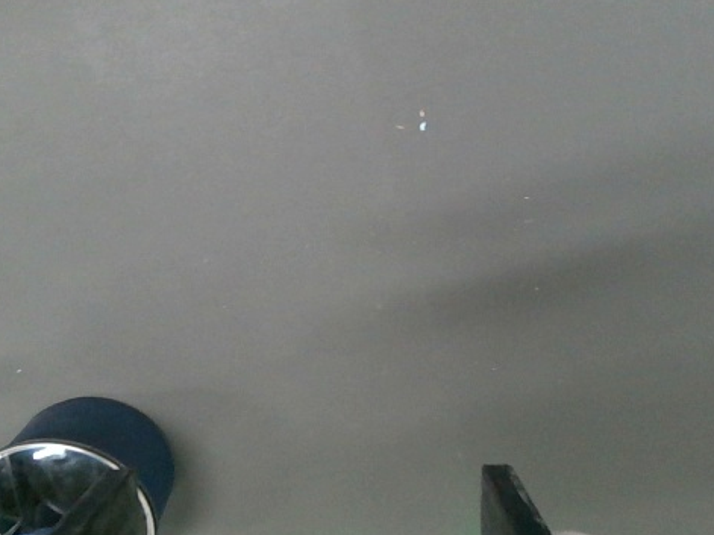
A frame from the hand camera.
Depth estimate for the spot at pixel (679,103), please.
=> 49.6 centimetres.
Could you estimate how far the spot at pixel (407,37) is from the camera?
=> That's 47.6 centimetres.
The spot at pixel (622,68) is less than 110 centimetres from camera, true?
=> yes
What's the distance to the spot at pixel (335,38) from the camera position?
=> Around 47.5 centimetres.
